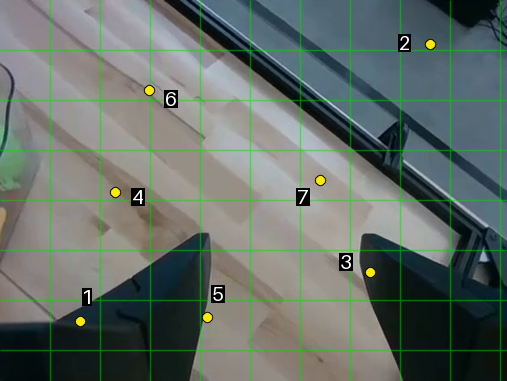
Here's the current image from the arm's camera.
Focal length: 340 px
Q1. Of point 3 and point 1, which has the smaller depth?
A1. Point 1.

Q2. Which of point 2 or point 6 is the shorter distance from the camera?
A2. Point 6.

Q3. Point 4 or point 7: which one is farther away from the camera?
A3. Point 7.

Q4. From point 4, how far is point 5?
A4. 15.5 cm.

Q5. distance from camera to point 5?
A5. 32.6 cm.

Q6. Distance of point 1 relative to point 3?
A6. 7.5 cm.

